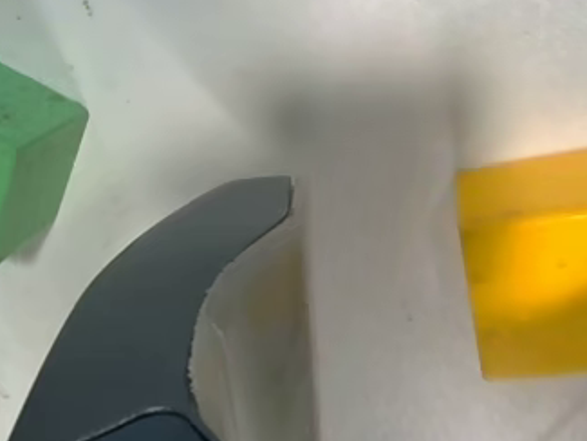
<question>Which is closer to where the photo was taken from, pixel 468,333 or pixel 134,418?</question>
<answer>Pixel 134,418.</answer>
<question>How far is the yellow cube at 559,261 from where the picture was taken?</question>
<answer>149 millimeters.</answer>
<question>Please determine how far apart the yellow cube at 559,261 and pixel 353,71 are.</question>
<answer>71 millimeters.</answer>
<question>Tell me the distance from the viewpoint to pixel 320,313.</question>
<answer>212 millimeters.</answer>
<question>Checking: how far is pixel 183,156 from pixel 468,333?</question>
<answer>97 millimeters.</answer>
